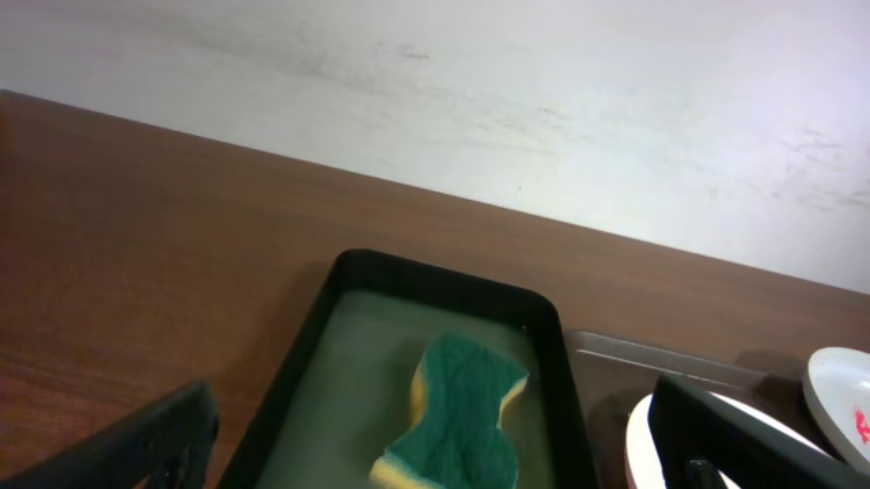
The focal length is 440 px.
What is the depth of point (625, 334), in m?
0.438
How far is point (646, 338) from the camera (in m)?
0.443
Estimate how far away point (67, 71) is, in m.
0.555
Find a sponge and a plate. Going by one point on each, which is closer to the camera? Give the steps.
Sponge: pixel (454, 454), depth ~ 24.1 cm
Plate: pixel (838, 371), depth ~ 42.2 cm
Comparison: 24.1 < 42.2
Closer: sponge
